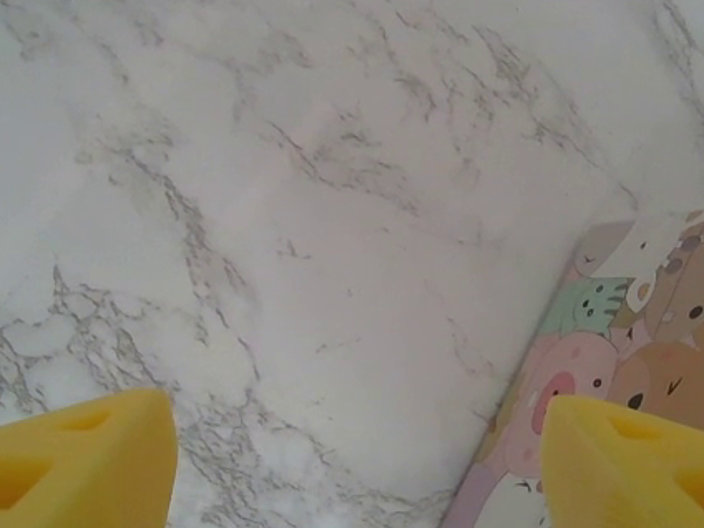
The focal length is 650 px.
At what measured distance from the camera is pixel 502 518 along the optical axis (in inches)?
10.56

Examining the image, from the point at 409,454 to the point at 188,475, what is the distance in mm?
98

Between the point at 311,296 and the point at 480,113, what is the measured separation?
0.423ft

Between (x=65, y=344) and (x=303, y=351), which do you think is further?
(x=303, y=351)

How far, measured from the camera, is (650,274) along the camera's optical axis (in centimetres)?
27.7

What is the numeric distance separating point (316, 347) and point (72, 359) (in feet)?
0.329

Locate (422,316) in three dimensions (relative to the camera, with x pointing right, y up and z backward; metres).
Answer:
(0.033, -0.024, -0.307)

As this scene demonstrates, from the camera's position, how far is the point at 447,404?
1.009 ft

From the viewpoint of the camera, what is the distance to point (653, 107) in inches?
14.28

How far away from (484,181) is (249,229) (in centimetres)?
12.1

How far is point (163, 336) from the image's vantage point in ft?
0.885

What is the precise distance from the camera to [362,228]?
30.1 centimetres

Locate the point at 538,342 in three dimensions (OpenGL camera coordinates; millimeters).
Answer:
(91, -38, -317)

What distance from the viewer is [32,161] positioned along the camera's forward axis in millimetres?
259

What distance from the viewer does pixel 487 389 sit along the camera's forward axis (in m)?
0.315

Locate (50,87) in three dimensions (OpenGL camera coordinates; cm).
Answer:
(-12.5, 7.3, -26.3)

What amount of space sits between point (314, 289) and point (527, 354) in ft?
0.370

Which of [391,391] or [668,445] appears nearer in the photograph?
[668,445]

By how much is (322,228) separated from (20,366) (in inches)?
5.32

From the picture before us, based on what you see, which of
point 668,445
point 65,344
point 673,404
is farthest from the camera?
point 65,344

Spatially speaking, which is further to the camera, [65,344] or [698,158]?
[698,158]

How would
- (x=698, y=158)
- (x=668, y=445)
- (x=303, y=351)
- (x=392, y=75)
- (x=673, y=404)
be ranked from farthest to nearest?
1. (x=698, y=158)
2. (x=392, y=75)
3. (x=303, y=351)
4. (x=673, y=404)
5. (x=668, y=445)

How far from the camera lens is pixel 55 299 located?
25.8 cm
